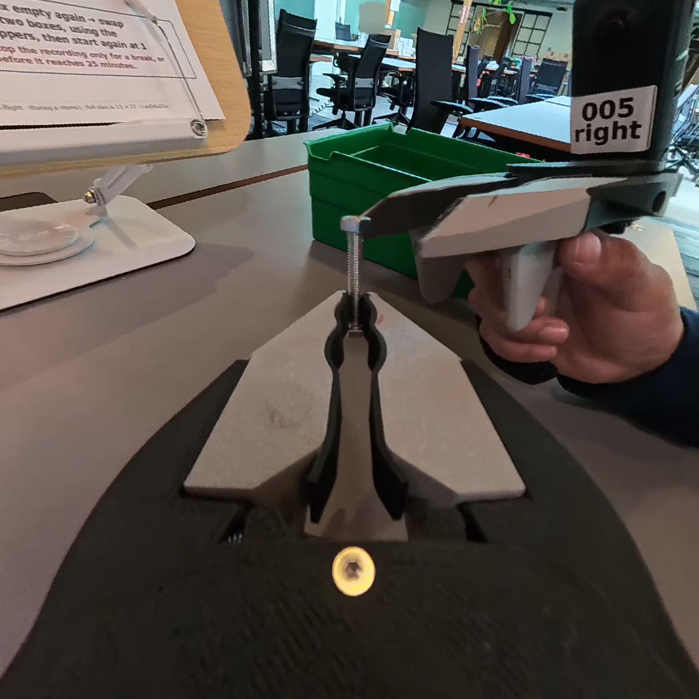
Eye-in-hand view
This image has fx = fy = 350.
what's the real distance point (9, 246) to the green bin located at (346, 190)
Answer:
Approximately 0.30 m.
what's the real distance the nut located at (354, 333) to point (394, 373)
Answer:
Approximately 0.05 m.
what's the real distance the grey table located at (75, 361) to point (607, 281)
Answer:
Approximately 0.31 m.
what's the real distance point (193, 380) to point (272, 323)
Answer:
Approximately 0.08 m.
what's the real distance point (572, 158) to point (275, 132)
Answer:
Approximately 3.44 m.
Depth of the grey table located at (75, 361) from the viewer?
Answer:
Estimated at 0.23 m.
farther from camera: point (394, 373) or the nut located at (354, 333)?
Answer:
The nut located at (354, 333) is deeper.
